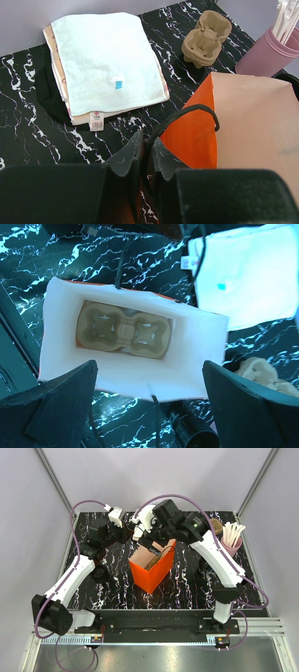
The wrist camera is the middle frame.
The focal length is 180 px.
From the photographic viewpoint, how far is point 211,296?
48.4 centimetres

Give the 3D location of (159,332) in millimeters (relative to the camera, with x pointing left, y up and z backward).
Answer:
(-20, 15, -456)

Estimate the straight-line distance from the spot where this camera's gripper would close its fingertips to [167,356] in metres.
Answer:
0.299

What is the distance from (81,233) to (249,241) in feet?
1.366

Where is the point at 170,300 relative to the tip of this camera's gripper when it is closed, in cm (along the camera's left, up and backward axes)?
(-2.5, 6.6, -7.7)

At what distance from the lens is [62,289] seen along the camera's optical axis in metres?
0.205

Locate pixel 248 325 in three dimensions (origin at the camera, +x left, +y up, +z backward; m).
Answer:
(-0.262, 0.034, -0.493)

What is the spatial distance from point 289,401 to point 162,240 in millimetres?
483

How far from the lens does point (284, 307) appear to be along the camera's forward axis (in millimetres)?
494

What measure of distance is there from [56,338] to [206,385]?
182 mm

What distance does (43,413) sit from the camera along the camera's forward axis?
0.243ft

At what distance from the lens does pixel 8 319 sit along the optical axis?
0.411 meters

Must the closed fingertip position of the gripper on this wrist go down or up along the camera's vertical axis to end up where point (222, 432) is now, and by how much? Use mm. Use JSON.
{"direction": "down", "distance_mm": 36}

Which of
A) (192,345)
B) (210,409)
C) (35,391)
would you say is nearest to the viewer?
(35,391)

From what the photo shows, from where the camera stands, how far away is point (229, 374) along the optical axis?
0.104 m

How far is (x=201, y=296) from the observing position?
48.3 cm

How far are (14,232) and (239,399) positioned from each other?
1.726ft

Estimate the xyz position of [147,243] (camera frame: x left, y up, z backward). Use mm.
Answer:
(9, 238, -457)

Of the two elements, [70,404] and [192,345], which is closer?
[70,404]

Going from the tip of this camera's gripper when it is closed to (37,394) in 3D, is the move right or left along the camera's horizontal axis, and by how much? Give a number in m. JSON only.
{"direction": "left", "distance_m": 0.048}

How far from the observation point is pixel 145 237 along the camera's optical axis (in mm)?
454

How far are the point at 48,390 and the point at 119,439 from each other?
488mm

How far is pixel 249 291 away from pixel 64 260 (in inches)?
18.46

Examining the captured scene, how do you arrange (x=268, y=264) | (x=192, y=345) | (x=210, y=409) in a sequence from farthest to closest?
(x=210, y=409)
(x=268, y=264)
(x=192, y=345)

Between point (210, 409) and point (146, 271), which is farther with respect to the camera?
point (210, 409)

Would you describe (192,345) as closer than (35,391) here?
No

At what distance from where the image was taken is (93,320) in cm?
43.4
